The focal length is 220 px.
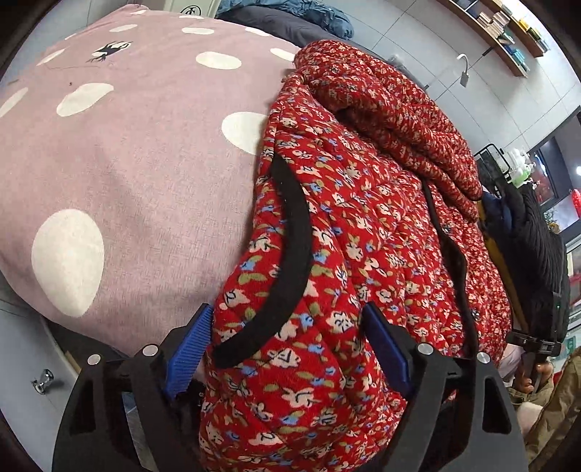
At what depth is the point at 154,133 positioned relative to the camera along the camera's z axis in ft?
0.46

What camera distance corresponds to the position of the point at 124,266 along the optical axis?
100 mm

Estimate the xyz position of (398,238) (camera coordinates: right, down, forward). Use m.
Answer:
(0.082, -0.006, 0.157)

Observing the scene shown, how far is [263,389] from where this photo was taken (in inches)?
3.35

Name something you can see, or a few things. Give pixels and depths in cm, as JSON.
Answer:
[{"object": "soft mauve cloth", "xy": [120, 153], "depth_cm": 12.1}]

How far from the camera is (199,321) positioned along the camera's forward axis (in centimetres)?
9.2

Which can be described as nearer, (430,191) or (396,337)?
(396,337)

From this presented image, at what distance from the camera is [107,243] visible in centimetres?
9.9

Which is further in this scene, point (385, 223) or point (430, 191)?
point (430, 191)

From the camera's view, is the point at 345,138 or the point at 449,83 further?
the point at 449,83

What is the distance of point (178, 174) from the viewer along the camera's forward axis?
136mm

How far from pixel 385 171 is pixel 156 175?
19.0 centimetres

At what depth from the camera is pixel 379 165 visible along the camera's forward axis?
18.5 centimetres

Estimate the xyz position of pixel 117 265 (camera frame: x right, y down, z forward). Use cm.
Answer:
(-9.6, 1.1, 9.8)

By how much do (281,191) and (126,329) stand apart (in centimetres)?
11.8

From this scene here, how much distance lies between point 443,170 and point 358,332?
0.29 metres

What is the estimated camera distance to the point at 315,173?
13.6 centimetres

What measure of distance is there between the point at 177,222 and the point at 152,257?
2.7 centimetres
